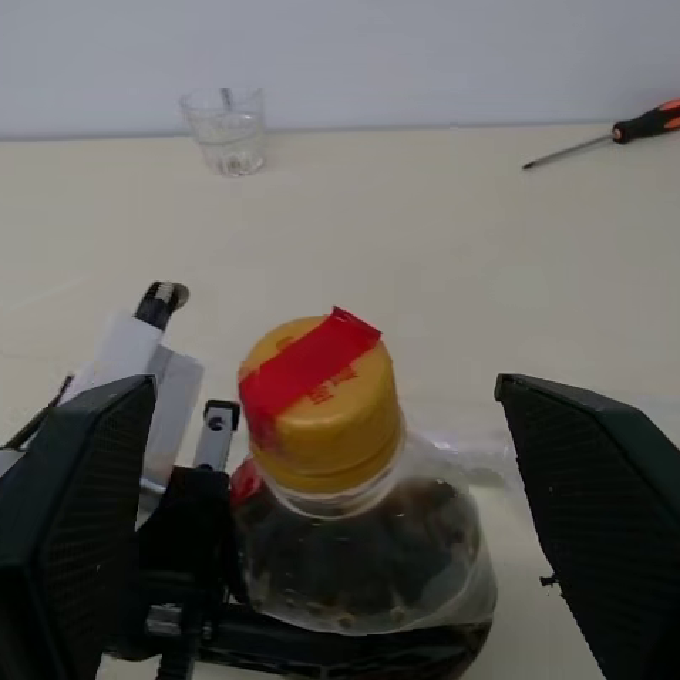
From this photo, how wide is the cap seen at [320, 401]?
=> It measures about 26 mm.
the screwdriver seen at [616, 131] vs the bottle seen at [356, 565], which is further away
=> The screwdriver sits farther back.
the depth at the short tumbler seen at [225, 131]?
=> The camera is 568 mm from the short tumbler seen at [225, 131].
